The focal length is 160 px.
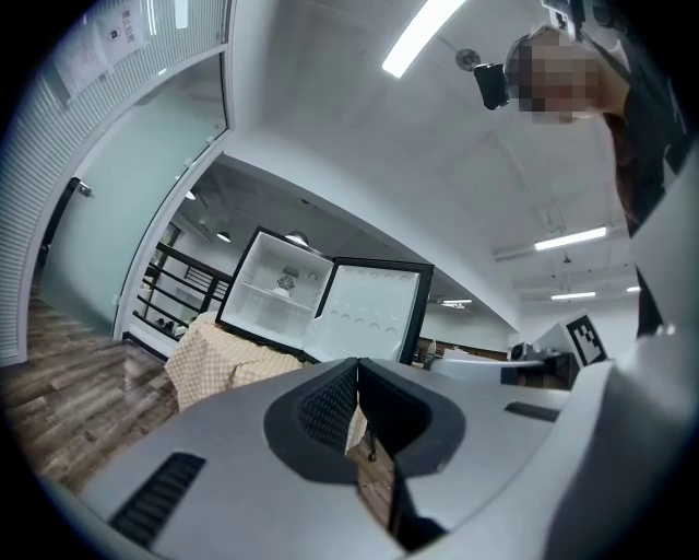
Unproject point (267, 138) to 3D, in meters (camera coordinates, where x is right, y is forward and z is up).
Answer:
(-1.073, 1.573, 1.793)

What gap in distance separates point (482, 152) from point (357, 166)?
6.532ft

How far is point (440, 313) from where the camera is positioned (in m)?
5.307

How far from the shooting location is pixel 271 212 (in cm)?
345.1

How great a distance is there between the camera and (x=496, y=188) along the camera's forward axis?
2152mm

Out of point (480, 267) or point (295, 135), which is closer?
point (295, 135)

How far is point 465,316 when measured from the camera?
194.26 inches

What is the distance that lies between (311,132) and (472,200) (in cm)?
299.9

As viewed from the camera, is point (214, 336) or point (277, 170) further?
point (277, 170)

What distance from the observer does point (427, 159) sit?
223.4 centimetres

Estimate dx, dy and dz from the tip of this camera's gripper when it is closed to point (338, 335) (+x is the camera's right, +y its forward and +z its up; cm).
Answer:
(-6.0, 49.0, -15.3)

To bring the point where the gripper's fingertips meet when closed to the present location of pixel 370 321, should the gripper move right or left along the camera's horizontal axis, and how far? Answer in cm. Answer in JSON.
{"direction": "right", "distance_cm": 5.7}

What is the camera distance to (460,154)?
6.447 ft

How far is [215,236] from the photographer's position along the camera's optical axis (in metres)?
4.018

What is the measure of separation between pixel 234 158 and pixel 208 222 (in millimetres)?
3615

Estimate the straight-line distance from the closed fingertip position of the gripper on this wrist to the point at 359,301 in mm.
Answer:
500

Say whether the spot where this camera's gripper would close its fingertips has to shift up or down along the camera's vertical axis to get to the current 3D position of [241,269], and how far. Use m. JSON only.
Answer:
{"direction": "up", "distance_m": 0.099}

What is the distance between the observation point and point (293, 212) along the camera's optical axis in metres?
3.357

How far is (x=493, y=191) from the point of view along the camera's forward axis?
2.240m

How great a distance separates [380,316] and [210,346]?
581 mm

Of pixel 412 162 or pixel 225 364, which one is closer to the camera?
pixel 225 364

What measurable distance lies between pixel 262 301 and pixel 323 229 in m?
3.115

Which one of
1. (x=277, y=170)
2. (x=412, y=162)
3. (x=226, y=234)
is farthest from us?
(x=226, y=234)

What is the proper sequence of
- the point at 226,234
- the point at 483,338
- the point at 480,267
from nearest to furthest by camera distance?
the point at 480,267 → the point at 226,234 → the point at 483,338

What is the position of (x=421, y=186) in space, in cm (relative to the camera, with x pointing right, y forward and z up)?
(117.1, 247.2, 159.1)

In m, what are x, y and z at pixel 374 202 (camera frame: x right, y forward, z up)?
(0.294, 2.080, 1.032)

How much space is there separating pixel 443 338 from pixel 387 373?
6.084 metres
